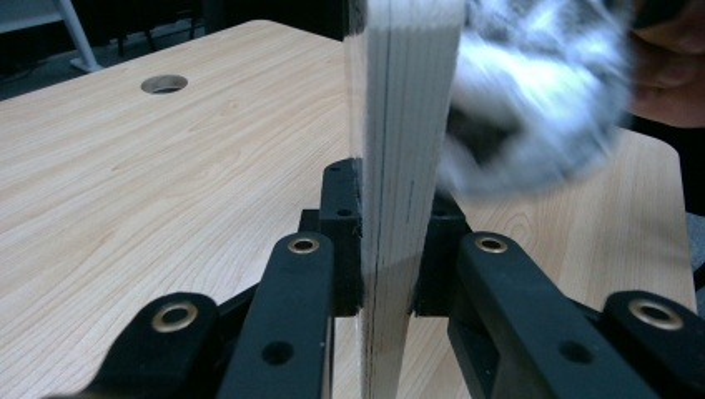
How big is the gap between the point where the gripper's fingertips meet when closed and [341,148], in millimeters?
234

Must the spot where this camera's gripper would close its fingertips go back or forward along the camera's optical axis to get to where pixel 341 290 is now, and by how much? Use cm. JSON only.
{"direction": "back", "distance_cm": 2.6}

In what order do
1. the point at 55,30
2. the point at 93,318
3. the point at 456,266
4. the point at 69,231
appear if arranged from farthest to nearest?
the point at 55,30 > the point at 69,231 > the point at 93,318 > the point at 456,266

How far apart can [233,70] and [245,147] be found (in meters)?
0.166

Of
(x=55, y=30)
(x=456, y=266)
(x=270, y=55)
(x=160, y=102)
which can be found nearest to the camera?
(x=456, y=266)

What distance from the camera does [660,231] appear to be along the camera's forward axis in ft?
0.945

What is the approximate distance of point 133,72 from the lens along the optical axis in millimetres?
419

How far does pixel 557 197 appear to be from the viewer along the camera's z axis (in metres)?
0.311

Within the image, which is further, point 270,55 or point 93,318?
point 270,55

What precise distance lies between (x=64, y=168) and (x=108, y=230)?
0.296 ft

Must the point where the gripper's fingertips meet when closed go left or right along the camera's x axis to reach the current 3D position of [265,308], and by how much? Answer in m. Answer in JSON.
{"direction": "left", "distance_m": 0.024}

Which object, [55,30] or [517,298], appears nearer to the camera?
[517,298]

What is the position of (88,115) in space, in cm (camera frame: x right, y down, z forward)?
(-25.5, -8.1, 34.7)

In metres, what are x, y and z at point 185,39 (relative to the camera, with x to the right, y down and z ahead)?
(-0.920, -0.890, 1.988)

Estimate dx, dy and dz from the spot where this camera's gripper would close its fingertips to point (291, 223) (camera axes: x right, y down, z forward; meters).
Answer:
(-0.054, 0.011, 0.152)

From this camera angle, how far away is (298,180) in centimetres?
30.1

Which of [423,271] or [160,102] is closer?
[423,271]

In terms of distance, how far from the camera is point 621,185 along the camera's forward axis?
0.330m

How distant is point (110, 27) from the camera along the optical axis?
1864mm

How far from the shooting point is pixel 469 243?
0.251 feet

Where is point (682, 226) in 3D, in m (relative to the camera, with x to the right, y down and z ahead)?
(0.273, 0.023, 0.294)

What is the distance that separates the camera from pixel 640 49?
0.139 m

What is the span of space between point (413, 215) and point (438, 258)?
0.070ft

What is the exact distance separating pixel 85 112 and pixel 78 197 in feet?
0.435

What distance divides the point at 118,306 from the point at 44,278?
0.054 m

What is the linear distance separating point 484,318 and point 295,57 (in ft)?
1.579

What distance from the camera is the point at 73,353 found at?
186 millimetres
